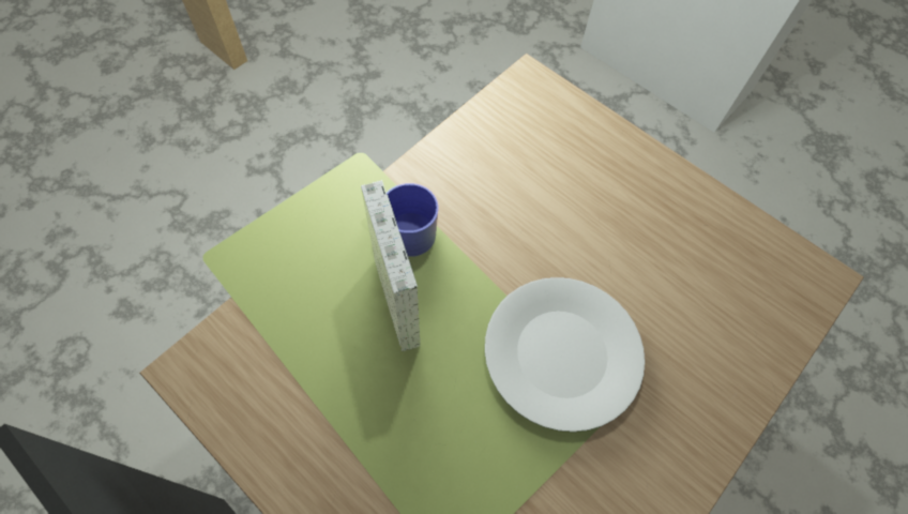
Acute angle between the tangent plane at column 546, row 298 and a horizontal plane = 20 degrees
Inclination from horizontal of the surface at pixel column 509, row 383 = 21 degrees
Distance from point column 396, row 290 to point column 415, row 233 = 22.5 cm
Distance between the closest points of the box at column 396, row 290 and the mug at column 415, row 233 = 0.7 cm
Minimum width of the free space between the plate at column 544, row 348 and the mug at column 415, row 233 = 16.2 cm
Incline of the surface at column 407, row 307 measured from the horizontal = 90 degrees
